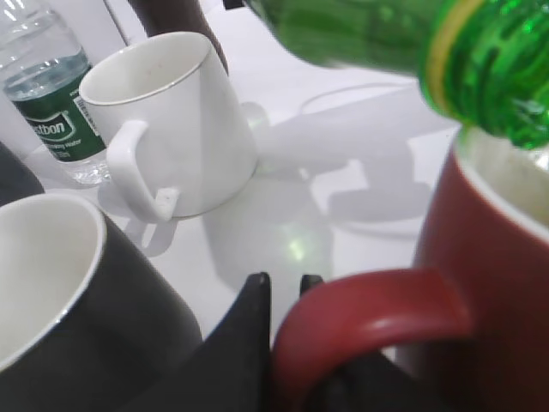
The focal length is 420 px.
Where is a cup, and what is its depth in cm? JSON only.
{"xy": [160, 100], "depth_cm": 22.2}
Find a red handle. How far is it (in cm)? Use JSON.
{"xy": [352, 317], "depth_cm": 6.8}
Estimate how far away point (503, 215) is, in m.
0.061
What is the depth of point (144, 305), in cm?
15.6
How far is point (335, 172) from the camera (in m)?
0.268
